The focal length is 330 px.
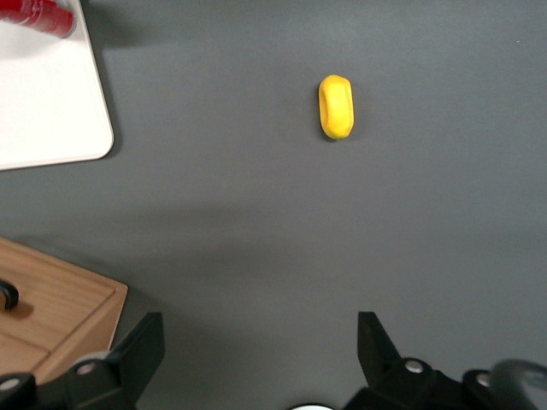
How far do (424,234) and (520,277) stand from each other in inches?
7.07

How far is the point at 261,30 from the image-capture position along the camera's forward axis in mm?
433

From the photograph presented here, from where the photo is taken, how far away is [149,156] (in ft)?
1.601

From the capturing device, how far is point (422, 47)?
1.420 ft

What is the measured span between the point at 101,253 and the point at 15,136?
0.212 meters

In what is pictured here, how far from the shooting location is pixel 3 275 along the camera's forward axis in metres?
0.470

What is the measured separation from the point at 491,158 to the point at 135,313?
0.620 metres

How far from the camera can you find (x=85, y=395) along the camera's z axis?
0.082 m

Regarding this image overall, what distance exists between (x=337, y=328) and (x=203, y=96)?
0.432 meters

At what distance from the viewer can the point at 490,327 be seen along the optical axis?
556 mm

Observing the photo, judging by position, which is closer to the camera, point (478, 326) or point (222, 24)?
point (222, 24)

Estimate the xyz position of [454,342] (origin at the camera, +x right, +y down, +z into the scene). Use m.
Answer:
(0.307, 0.238, 0.566)

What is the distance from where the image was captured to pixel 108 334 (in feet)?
1.764

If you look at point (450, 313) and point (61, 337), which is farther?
point (450, 313)

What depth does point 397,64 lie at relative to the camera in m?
0.440

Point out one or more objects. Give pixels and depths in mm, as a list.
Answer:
- wooden drawer cabinet (55, 320): 438 mm
- red bottle (36, 15): 376 mm

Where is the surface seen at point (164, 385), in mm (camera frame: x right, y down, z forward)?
(-212, 338, 612)

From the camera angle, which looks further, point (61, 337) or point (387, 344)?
point (61, 337)
